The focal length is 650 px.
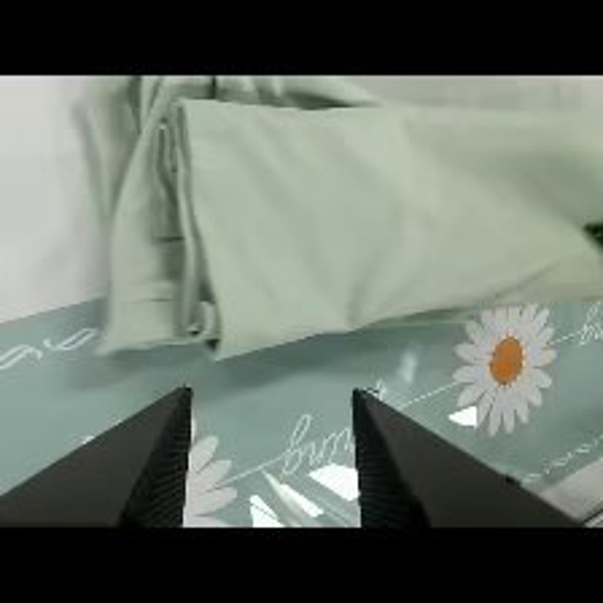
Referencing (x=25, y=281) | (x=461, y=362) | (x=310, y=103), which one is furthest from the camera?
(x=461, y=362)

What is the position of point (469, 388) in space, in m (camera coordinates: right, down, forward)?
(0.146, 0.060, 0.501)

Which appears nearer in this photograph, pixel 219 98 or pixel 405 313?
pixel 219 98

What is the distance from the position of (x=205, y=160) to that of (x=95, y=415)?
0.155 meters

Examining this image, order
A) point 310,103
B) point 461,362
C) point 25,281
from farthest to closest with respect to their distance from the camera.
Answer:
1. point 461,362
2. point 310,103
3. point 25,281

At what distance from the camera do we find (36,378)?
33.5 centimetres

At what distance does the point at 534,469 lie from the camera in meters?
0.554

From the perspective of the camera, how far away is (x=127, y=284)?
35.3 centimetres

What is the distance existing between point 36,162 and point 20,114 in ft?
0.078

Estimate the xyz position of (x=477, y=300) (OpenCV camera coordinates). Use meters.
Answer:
(0.147, -0.009, 0.485)

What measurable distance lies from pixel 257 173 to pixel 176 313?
9.6 centimetres

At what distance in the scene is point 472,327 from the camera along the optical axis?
49.5 cm

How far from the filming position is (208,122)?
364 mm

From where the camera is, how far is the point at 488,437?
51.9 centimetres

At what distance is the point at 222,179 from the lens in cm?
37.3

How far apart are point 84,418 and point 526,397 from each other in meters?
0.361

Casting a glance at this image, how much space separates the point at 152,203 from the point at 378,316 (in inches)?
6.79

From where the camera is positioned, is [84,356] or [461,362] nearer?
[84,356]

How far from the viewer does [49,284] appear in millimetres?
332

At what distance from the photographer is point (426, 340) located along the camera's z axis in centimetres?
47.2

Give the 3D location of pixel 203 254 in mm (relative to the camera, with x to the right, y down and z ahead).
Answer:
(-45, -33, 373)

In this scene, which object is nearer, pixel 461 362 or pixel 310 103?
pixel 310 103

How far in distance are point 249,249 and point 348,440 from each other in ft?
0.508
